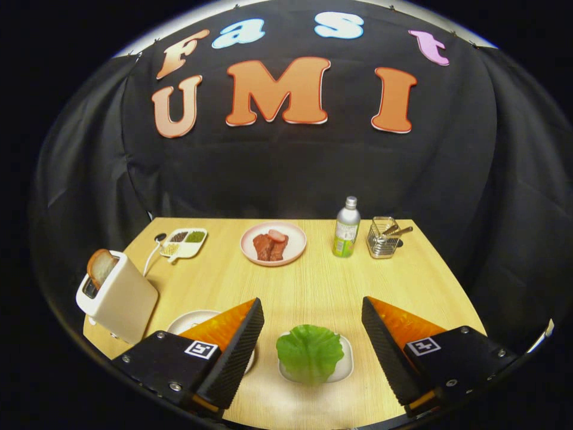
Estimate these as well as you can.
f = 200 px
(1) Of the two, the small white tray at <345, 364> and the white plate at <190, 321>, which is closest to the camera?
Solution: The small white tray.
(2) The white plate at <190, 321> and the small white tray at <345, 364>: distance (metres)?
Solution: 0.345 metres.
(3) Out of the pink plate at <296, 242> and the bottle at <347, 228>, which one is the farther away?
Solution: The pink plate.
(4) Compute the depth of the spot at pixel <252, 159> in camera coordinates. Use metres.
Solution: 0.764 metres.
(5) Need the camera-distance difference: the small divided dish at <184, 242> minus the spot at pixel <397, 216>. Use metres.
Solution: -0.146 metres.
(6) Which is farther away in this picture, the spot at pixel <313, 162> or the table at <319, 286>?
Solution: The spot at pixel <313, 162>.
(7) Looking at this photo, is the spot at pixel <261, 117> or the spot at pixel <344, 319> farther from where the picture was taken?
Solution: The spot at pixel <261, 117>.
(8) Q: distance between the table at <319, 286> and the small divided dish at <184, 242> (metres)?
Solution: 0.494 metres.
